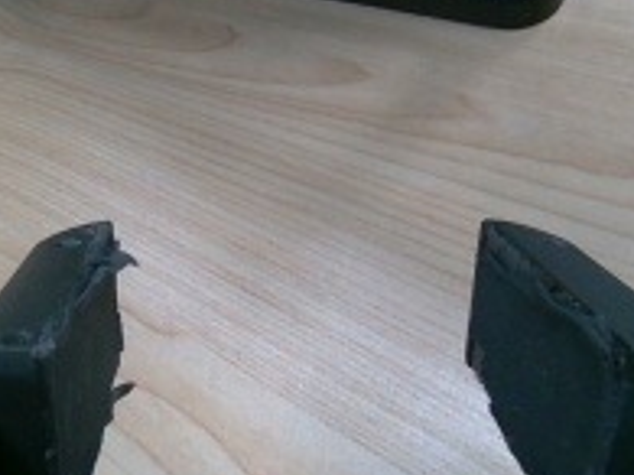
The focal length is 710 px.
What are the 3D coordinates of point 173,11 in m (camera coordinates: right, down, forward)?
(-0.052, -0.081, 0.250)

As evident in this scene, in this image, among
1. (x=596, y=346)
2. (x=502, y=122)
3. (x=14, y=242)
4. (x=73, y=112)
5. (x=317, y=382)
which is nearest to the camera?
(x=596, y=346)

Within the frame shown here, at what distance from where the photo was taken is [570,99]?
0.193 metres

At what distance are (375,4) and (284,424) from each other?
13.3 centimetres

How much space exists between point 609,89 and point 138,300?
137mm

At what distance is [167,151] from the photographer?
0.716ft

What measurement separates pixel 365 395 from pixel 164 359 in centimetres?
5.4

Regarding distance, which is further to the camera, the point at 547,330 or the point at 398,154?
the point at 398,154

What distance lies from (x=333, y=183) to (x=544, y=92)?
0.200 feet

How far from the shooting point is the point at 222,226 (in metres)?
0.200

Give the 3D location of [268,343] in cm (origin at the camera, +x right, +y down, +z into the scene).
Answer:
(-1.3, 2.7, 18.0)

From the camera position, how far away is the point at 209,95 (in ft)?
0.738

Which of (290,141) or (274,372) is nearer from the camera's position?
(274,372)

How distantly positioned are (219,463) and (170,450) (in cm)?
1.3

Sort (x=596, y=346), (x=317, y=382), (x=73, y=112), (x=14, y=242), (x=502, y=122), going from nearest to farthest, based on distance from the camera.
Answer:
(x=596, y=346) < (x=317, y=382) < (x=502, y=122) < (x=14, y=242) < (x=73, y=112)

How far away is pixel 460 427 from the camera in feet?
0.523

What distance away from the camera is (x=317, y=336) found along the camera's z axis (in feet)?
0.581

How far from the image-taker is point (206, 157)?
21.3 centimetres

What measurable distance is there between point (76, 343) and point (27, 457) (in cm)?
1.3

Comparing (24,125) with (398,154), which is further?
(24,125)

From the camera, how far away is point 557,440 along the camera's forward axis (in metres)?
0.084

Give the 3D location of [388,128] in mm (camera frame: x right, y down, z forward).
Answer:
(19, -31, 202)

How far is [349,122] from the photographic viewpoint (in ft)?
0.679
